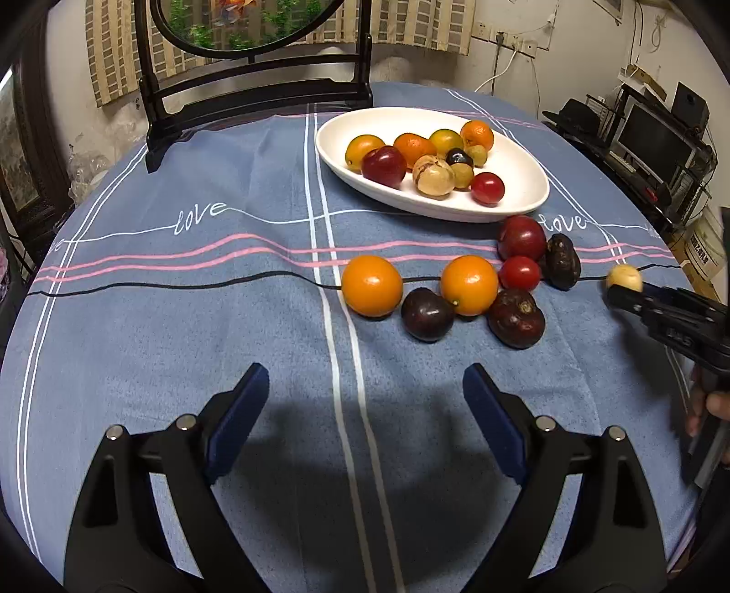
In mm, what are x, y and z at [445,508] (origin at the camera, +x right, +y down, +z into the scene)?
(40, 109, 103)

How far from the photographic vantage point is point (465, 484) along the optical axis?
0.111m

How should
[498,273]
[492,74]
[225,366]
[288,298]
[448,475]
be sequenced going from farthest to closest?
1. [492,74]
2. [498,273]
3. [288,298]
4. [225,366]
5. [448,475]

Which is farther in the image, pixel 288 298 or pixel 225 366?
pixel 288 298

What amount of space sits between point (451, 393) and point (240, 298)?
14.4cm

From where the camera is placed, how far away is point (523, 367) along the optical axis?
154 mm

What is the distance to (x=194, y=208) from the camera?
0.222m

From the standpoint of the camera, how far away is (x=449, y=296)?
0.523ft

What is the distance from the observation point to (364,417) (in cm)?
13.4

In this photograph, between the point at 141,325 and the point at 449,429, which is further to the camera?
the point at 141,325

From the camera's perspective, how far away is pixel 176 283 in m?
0.177

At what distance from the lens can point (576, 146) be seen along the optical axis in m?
0.852

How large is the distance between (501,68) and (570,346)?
1.255 m

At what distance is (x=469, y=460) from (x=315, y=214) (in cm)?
21.1

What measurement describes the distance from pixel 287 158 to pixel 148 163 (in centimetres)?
23.3

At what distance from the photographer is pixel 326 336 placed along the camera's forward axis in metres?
0.156

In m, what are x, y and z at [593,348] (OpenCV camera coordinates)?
(0.178, 0.046, 0.160)
